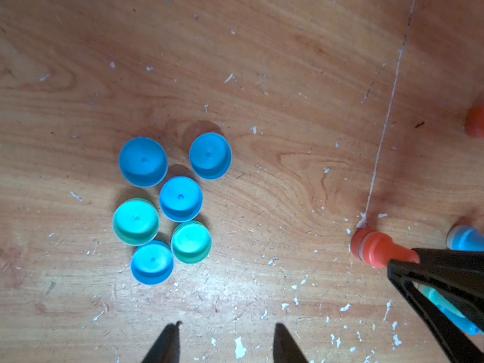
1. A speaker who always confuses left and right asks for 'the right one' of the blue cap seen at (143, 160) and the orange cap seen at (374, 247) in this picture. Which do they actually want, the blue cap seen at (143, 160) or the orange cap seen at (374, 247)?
The blue cap
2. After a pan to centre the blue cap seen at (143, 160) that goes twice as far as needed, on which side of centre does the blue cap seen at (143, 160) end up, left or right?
Right
